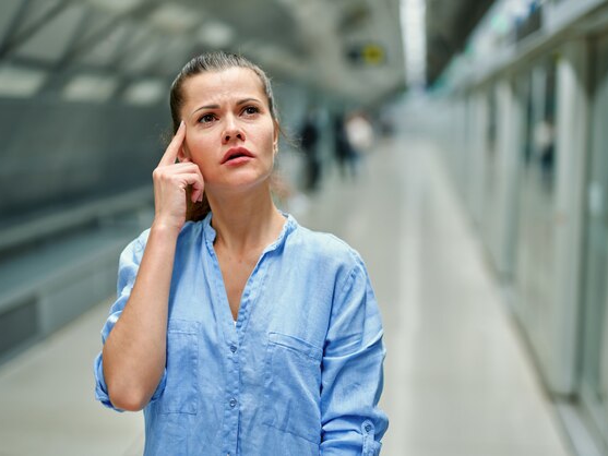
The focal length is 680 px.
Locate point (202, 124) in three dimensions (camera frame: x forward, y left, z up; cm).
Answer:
(139, 21, 21)

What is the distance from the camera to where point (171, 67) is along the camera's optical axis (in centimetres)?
416

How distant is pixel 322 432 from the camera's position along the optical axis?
1.41 metres

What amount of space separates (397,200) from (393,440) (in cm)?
1143

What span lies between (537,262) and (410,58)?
22824 mm

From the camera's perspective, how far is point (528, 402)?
4.60m

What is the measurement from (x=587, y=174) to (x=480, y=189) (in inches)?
272

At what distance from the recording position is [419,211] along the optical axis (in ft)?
44.8

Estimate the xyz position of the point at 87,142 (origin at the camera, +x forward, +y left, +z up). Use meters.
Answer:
(7.44, 2.33, 0.93)

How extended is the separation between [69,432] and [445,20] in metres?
14.2

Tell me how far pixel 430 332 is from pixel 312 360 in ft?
15.9

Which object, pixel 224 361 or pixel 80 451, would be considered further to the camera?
pixel 80 451

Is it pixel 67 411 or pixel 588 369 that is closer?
pixel 67 411

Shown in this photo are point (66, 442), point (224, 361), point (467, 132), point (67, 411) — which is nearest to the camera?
point (224, 361)

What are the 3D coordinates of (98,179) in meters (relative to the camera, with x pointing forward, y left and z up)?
(7.58, 2.26, 0.53)

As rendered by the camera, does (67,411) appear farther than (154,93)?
No

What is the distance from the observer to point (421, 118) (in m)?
58.3

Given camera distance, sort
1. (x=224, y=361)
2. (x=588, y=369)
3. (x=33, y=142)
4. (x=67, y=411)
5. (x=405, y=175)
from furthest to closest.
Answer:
(x=405, y=175) → (x=33, y=142) → (x=588, y=369) → (x=67, y=411) → (x=224, y=361)

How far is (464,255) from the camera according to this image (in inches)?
370

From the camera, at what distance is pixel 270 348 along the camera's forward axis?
1345 mm

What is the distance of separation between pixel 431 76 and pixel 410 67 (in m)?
1.41

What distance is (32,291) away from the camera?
511cm

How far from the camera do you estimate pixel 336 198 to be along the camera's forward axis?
15.2 m
